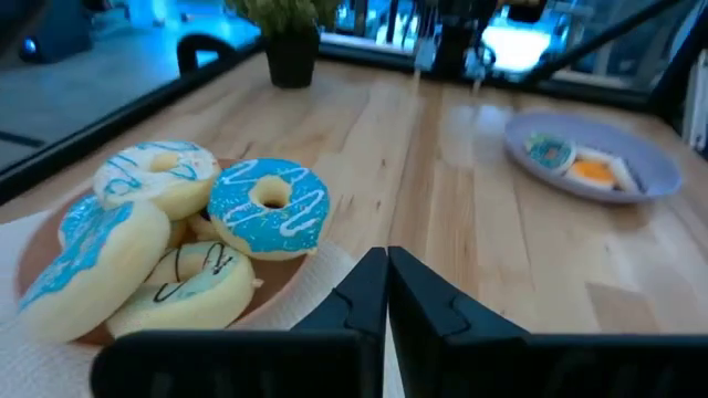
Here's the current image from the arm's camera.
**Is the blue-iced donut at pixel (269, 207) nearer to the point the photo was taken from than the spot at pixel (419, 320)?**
Nope.

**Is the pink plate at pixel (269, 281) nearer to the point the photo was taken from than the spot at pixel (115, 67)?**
Yep.

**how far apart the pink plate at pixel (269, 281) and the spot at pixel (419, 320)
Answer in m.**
0.172 m.

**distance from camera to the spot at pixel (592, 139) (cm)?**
48.0 cm.

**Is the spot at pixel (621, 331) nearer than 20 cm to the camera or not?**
Nope.

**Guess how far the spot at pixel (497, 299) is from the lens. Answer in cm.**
27.0 cm.

